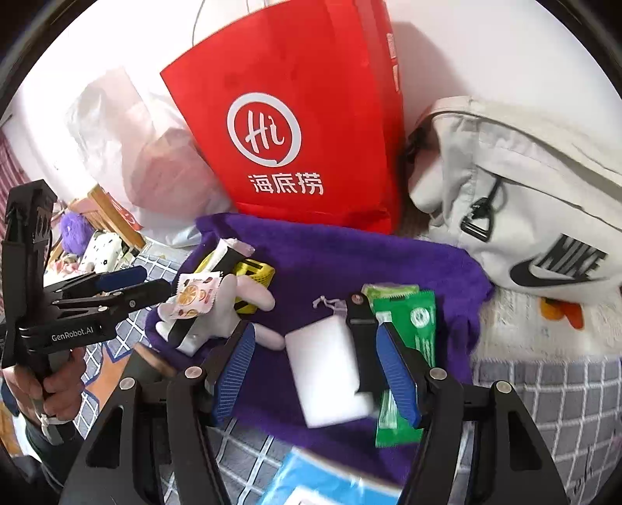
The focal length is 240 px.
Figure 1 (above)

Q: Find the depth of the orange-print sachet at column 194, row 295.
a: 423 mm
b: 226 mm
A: b
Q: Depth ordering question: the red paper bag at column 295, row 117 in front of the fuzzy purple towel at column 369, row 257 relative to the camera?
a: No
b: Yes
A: b
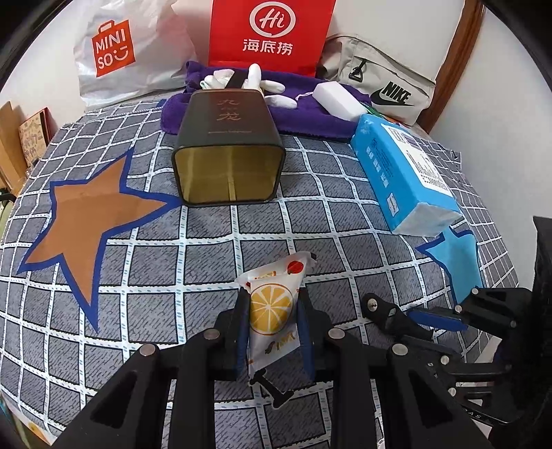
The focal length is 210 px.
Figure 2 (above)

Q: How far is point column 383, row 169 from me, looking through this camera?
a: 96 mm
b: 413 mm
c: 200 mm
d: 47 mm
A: c
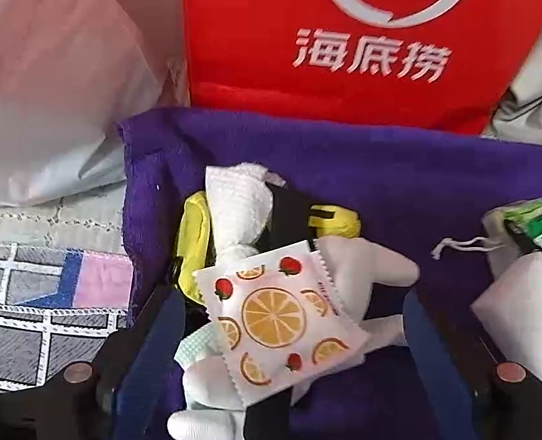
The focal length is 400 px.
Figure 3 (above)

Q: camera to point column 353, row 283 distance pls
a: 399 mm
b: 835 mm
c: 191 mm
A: c
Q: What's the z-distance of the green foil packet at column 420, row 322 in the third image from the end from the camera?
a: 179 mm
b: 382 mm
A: a
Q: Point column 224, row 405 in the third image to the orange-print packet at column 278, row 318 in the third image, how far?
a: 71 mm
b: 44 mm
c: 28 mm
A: b
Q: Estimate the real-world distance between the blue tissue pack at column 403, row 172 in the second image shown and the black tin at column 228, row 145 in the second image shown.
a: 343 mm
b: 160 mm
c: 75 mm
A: b
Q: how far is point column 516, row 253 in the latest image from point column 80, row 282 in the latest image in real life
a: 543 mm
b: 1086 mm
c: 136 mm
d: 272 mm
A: d
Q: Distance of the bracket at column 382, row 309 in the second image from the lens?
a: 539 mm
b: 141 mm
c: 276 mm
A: b
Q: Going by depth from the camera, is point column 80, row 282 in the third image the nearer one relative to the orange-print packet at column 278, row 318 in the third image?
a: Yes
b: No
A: b
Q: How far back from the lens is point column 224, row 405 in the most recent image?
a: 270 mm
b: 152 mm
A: b
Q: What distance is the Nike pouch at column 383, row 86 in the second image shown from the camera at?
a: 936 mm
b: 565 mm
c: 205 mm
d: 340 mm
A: d
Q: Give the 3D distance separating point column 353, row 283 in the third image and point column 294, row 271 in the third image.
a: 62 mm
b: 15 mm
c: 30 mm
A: c
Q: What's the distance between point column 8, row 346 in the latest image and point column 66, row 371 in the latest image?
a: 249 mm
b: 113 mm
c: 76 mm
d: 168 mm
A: d
